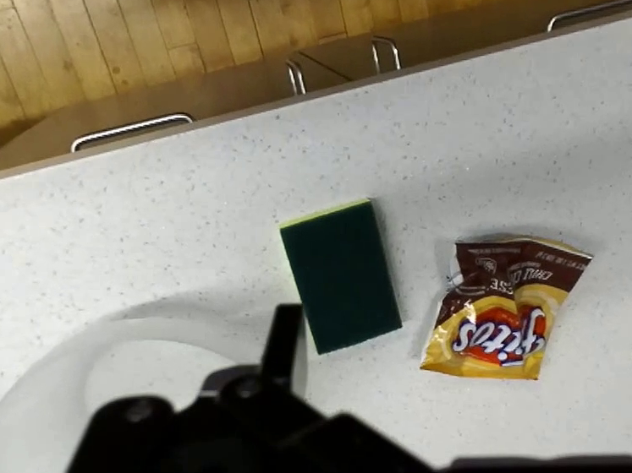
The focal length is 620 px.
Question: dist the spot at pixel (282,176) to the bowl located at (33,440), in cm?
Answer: Roughly 25.2 centimetres

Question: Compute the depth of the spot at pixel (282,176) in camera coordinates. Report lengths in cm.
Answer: Roughly 44.7 centimetres

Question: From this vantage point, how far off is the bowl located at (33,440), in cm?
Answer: Roughly 43.7 centimetres

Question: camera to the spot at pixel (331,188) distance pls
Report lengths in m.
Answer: Roughly 0.455 metres

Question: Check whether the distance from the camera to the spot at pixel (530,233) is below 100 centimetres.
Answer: Yes

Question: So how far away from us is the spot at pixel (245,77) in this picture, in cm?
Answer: Roughly 112.2 centimetres

